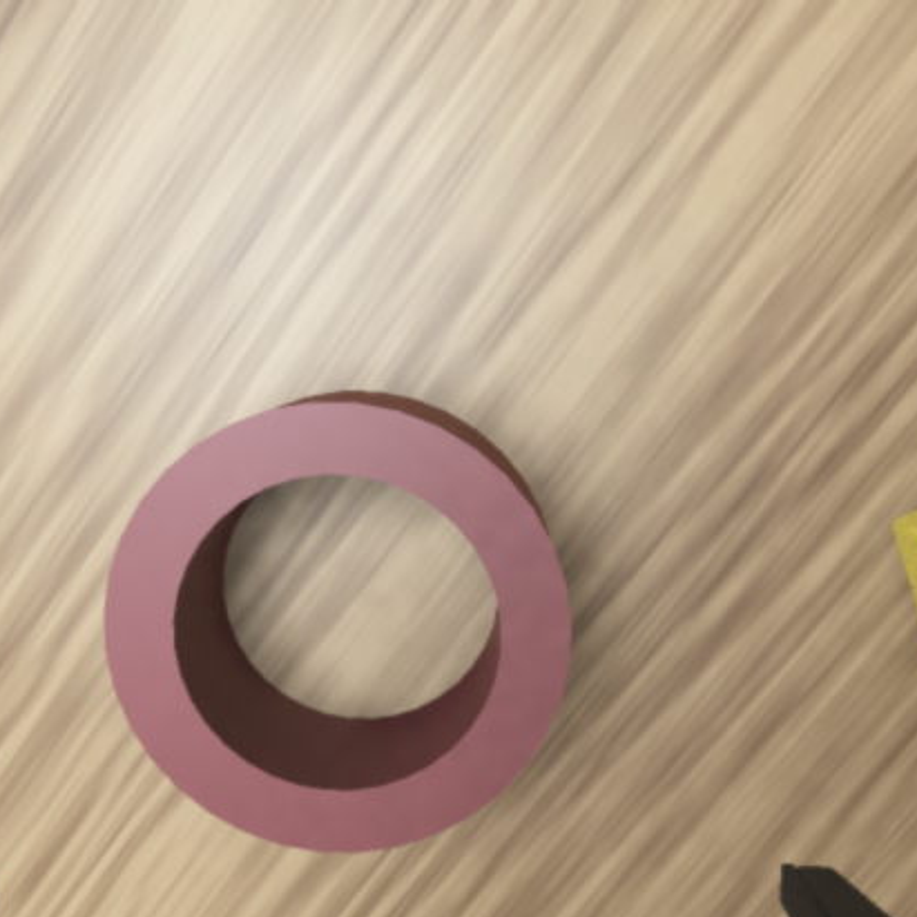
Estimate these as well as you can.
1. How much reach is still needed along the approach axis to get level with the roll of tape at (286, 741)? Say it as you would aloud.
one hundred thirty-eight millimetres
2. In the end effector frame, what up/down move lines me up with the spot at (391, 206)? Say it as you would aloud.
up: ninety-eight millimetres
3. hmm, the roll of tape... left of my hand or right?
left
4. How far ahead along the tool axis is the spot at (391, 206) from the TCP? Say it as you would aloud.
one hundred sixty-four millimetres
